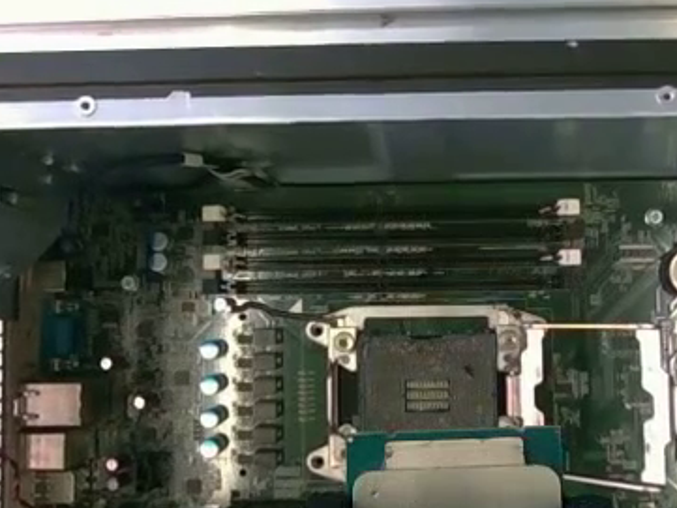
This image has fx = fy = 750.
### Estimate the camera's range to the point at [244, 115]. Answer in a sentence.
The distance between the camera and the point at [244, 115] comes out to 180 millimetres.

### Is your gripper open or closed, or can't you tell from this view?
Can't tell; no gripper visible

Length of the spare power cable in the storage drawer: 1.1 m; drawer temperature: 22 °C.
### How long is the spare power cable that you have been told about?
The spare power cable is 1.1 m long.

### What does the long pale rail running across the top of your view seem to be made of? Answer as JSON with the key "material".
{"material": "metal"}

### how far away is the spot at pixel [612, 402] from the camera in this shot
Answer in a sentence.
The photo places the spot at pixel [612, 402] at a depth of 307 millimetres.

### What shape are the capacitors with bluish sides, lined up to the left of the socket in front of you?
Cylindrical

